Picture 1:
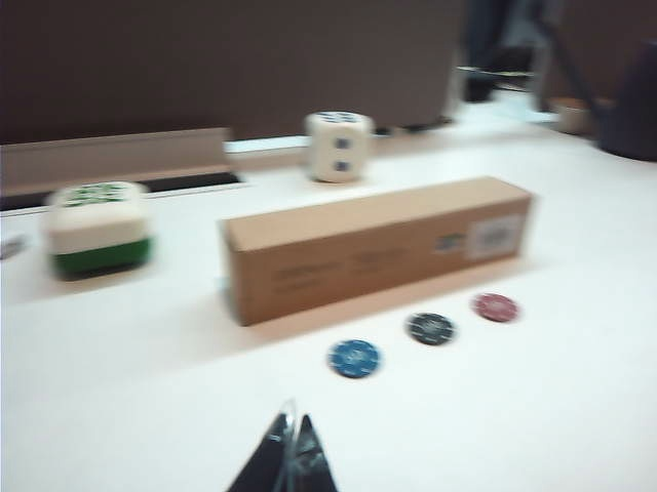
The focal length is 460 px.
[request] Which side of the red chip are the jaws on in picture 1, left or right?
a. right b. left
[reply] b
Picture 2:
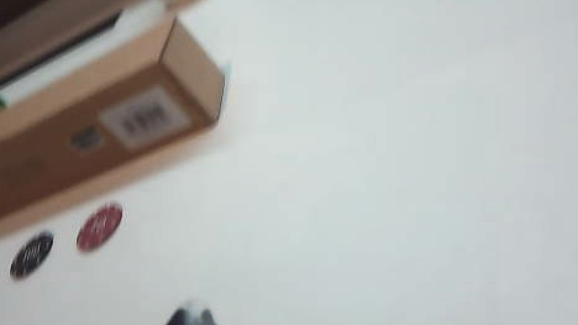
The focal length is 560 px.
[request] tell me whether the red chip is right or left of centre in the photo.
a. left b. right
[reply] a
